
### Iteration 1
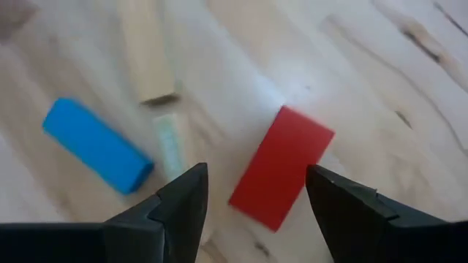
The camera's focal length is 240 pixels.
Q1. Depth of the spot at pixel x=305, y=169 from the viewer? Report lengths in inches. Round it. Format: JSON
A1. {"value_in": 5}


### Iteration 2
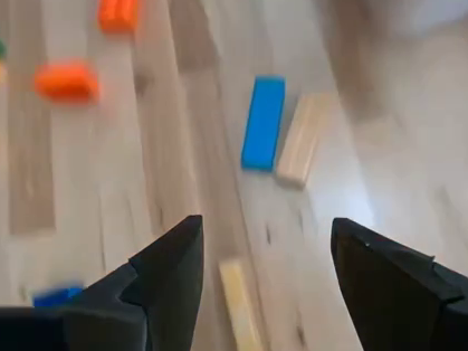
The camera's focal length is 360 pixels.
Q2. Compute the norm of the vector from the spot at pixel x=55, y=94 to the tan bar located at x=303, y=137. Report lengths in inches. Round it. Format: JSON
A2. {"value_in": 9}

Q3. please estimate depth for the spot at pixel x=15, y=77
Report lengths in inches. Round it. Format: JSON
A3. {"value_in": 14}

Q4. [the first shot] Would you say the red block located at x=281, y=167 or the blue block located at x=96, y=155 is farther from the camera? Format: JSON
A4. {"value": "blue block"}

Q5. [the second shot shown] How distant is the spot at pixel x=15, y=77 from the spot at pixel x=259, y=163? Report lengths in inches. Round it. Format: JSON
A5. {"value_in": 11}


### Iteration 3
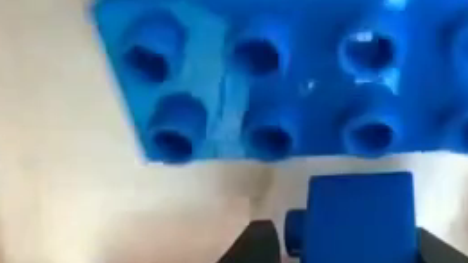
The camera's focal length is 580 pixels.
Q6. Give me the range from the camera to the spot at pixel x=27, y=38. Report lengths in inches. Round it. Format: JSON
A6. {"value_in": 4}

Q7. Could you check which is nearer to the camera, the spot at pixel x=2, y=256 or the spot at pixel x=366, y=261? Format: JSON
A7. {"value": "spot at pixel x=366, y=261"}


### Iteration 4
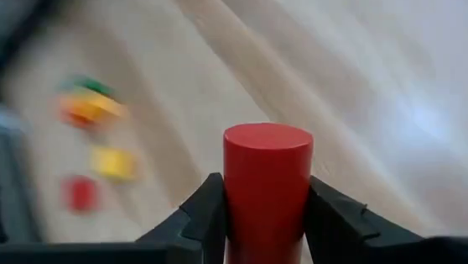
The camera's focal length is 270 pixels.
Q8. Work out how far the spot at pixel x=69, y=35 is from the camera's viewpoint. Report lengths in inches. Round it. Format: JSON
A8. {"value_in": 18}

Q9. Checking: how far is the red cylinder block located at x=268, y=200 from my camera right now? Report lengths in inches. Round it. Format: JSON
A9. {"value_in": 3}

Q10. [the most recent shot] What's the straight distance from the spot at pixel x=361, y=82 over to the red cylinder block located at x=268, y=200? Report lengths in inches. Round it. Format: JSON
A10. {"value_in": 7}

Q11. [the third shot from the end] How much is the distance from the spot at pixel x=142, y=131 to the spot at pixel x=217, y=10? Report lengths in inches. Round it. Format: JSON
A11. {"value_in": 5}

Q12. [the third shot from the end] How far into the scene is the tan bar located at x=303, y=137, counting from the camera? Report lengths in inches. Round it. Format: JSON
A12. {"value_in": 11}

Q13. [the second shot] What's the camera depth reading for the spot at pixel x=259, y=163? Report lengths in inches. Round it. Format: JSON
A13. {"value_in": 11}

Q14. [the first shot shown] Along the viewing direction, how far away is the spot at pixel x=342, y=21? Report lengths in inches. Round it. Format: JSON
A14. {"value_in": 6}

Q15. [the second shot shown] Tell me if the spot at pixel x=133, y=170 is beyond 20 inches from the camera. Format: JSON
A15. {"value": false}

